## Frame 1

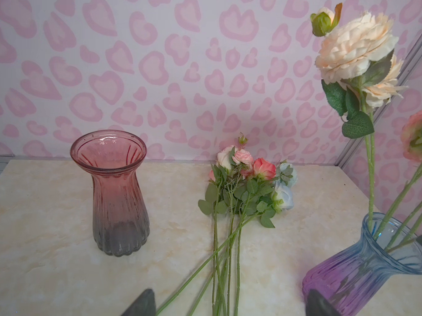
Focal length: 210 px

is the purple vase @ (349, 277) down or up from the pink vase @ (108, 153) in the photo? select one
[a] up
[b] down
[b] down
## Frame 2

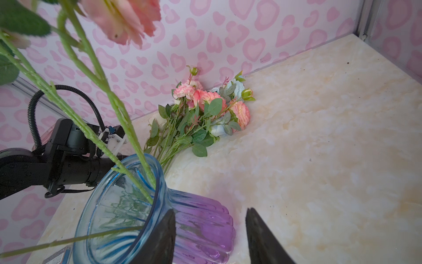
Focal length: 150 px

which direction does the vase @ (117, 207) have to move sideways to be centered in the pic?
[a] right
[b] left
[a] right
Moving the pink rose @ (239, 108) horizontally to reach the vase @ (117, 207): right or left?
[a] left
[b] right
[a] left
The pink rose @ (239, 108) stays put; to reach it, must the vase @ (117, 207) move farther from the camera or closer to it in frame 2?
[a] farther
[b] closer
[a] farther
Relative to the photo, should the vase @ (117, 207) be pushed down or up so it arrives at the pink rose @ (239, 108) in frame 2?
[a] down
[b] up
[b] up
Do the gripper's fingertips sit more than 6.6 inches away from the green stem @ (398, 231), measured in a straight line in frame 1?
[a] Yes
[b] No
[a] Yes
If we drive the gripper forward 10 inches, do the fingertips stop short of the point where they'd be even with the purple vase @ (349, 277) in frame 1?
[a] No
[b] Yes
[a] No
